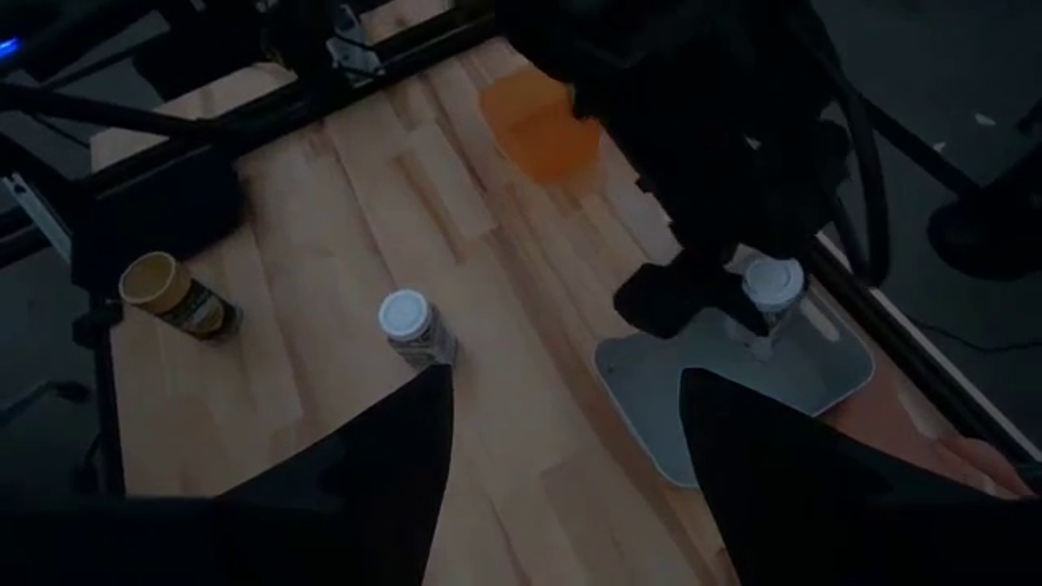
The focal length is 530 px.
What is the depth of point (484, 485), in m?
0.491
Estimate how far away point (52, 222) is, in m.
0.641
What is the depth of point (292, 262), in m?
0.639
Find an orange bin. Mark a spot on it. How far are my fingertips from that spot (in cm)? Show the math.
Where the fingertips would meet: at (578, 387), depth ≈ 10.9 cm
Orange bin: at (547, 140), depth ≈ 66.2 cm
Ahead = object depth − fingertip depth = 66.2 − 10.9 = 55.3 cm
Right of the fingertips ≈ 1.6 cm
Down from the fingertips ≈ -21.3 cm
Distance = √(ahead² + right² + down²) = √(55.3² + 1.6² + (-21.3)²) = 59.3 cm
